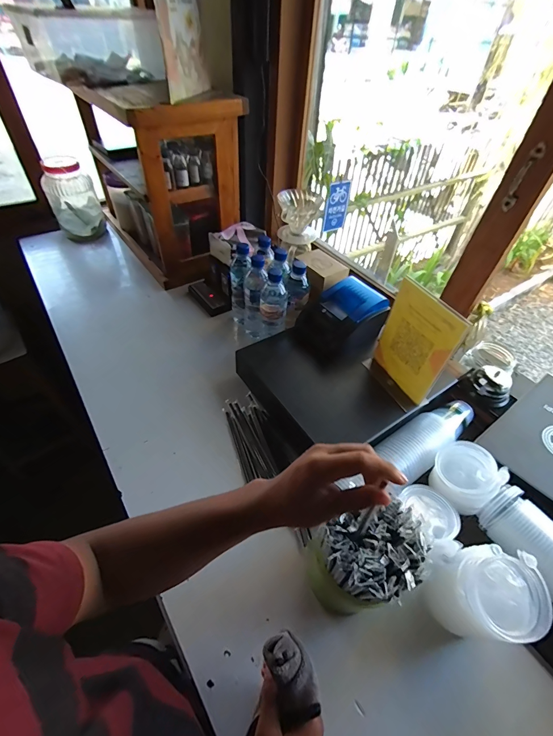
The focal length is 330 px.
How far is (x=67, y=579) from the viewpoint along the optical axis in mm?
309

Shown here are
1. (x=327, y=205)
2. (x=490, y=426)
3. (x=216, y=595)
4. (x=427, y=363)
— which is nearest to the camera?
(x=216, y=595)

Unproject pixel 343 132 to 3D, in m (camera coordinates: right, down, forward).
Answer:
(0.354, -1.239, 1.732)

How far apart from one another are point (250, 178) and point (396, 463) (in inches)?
36.25

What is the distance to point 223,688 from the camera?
43.7 centimetres

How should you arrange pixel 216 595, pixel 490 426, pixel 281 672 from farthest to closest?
pixel 490 426, pixel 216 595, pixel 281 672

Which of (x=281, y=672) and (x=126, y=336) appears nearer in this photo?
(x=281, y=672)

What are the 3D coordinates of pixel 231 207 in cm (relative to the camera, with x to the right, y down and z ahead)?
(-13.3, -48.0, 98.4)

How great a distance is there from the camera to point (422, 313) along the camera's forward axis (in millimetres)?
570

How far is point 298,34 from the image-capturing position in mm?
784

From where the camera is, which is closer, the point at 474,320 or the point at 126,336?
the point at 474,320

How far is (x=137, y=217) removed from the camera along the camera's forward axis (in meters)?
1.065

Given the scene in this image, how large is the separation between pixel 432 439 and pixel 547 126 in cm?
54.8

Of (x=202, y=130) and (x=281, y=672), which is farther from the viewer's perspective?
(x=202, y=130)

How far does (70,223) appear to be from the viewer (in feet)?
3.693

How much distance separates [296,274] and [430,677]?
740 millimetres

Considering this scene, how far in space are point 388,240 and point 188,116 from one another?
2073mm

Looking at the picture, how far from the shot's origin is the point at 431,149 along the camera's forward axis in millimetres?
2225

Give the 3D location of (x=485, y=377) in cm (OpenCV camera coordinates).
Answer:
(45.5, 2.0, 71.7)

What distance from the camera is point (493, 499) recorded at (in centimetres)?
55.0

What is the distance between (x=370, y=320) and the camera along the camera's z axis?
716mm

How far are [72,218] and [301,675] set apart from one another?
1.357 metres

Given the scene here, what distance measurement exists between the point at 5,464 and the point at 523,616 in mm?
1615
